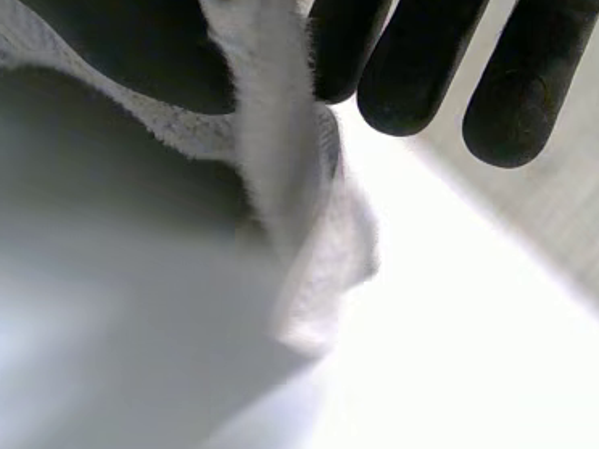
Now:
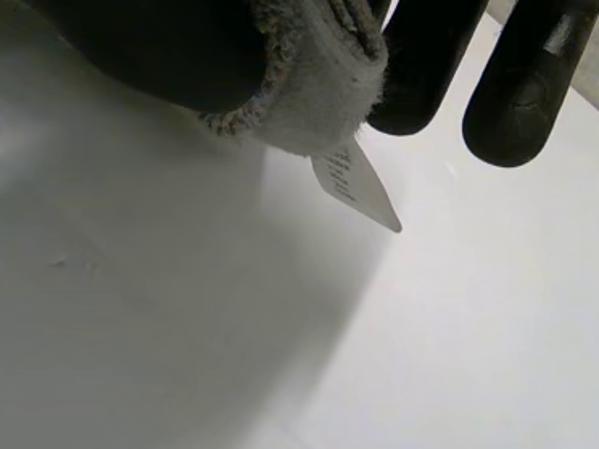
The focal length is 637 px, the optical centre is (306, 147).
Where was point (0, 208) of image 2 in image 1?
out of view
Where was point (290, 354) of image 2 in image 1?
out of view
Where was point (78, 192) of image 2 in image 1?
out of view
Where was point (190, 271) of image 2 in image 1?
out of view
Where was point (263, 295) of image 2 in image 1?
out of view
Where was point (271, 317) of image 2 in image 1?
out of view
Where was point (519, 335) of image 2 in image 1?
out of view
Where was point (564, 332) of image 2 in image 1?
out of view
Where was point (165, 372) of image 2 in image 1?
out of view
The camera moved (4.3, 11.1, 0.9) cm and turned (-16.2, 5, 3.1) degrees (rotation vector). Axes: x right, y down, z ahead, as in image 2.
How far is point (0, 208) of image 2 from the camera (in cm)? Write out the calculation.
In image 1: out of view, so can't triangulate
Depth ≈ 14.7 cm
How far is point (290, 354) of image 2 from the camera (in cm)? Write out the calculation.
In image 1: out of view, so can't triangulate
Depth ≈ 17.0 cm
